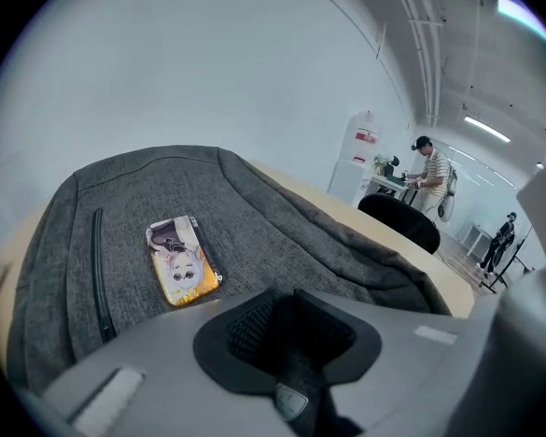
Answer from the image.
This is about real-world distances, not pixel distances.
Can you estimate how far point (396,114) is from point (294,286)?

Somewhere around 266.2 centimeters.

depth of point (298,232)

It's about 14.3 centimeters away.

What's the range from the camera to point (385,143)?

Approximately 153.6 centimeters.

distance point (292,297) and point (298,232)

Around 6.4 centimeters.

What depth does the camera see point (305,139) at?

85.6 centimeters or so.

